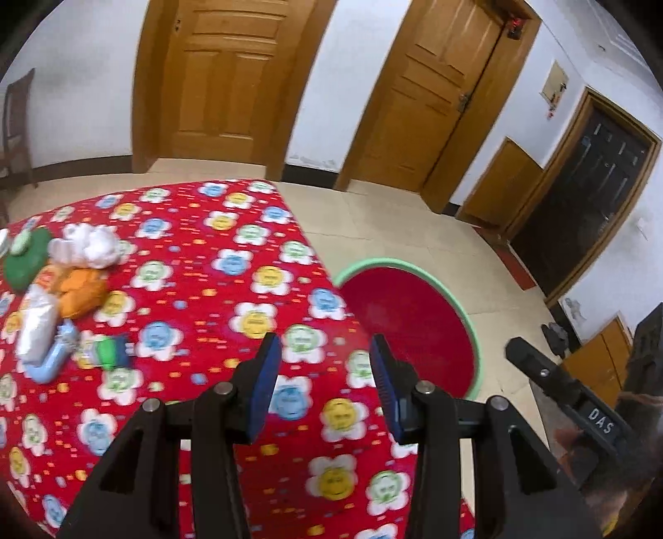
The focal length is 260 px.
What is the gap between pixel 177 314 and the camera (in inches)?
7.54

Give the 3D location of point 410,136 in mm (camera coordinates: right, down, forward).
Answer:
(609, -1024, 1630)

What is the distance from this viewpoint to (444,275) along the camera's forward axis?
1.367 m

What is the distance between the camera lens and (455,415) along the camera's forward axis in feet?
0.199

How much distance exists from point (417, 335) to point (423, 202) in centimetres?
183.2

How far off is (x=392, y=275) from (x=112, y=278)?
0.369 m

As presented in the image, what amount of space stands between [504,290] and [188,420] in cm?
195.5

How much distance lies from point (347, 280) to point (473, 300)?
4.157 ft

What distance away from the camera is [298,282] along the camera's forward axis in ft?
0.840

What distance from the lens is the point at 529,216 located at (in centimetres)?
192.6

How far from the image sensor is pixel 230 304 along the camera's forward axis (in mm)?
216

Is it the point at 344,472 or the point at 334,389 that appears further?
the point at 334,389

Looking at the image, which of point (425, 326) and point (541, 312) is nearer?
point (425, 326)

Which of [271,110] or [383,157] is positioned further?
[383,157]

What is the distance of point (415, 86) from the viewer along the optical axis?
1314mm

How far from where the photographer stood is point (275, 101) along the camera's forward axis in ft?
4.089

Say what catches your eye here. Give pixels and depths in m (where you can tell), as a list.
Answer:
- red flowered tablecloth (232, 231): 0.281 m
- green-blue wrapper (110, 353)
- white crumpled tissue (89, 245)
- orange wrapper (81, 290)
- silvery packet (37, 331)

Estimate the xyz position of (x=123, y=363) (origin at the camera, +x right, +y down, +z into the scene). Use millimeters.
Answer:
(-156, 68, 138)
